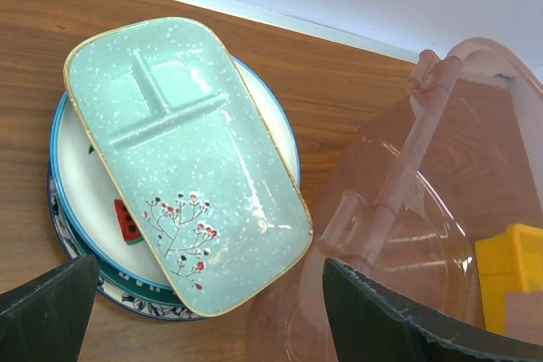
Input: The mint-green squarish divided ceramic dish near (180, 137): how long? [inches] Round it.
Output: 9 in
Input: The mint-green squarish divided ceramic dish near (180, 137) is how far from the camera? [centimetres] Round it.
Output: 30 cm
